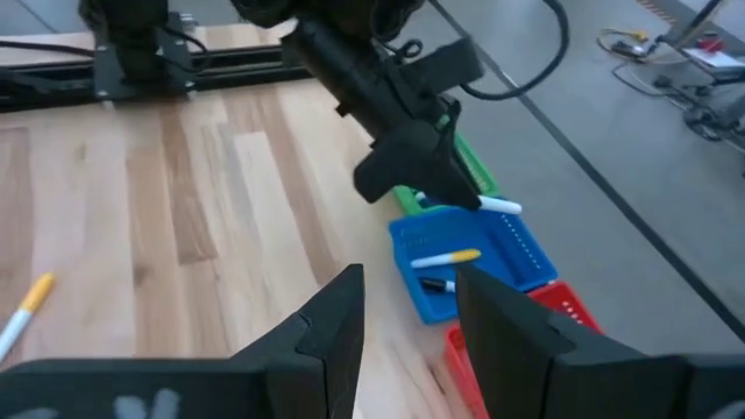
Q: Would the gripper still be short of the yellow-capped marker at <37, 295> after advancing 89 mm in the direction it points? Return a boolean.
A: True
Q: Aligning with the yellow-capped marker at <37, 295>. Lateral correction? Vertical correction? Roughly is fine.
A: Left by 326 mm, down by 140 mm
